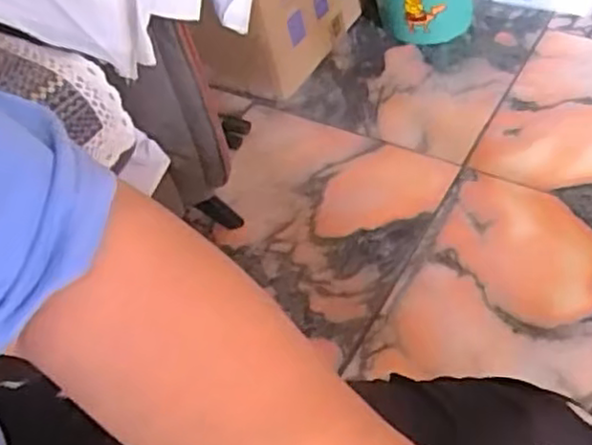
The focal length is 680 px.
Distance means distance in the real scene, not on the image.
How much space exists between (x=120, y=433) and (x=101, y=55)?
1.632ft

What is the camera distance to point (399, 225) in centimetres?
103.8

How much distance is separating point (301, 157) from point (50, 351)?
0.891 metres

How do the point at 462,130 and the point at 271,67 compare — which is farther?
the point at 271,67

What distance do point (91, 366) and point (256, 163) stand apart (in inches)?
35.55

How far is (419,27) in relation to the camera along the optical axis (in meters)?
1.343

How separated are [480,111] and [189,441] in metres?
1.010

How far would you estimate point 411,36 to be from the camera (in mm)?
1375

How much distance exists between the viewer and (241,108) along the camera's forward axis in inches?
53.09

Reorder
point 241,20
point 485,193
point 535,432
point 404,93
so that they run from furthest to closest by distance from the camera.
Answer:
1. point 404,93
2. point 485,193
3. point 241,20
4. point 535,432

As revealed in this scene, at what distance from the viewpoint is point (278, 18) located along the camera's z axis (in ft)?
4.091

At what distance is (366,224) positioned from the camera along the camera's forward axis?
1.067 meters

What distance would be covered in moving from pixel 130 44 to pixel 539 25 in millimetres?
962

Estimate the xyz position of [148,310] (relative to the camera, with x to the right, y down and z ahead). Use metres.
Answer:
(-0.058, 0.035, 0.309)

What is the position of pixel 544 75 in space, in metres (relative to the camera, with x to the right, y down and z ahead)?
(0.483, -0.285, 1.233)

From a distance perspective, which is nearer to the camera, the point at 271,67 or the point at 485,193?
the point at 485,193

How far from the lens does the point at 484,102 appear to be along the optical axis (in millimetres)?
1208

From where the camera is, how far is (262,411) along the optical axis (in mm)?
283

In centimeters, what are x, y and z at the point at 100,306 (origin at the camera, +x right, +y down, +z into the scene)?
(-7.9, 3.3, 32.0)

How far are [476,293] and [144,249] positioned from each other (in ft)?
2.279

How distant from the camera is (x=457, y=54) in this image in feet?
4.332

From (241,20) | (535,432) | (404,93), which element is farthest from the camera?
(404,93)

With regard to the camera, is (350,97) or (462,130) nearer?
(462,130)
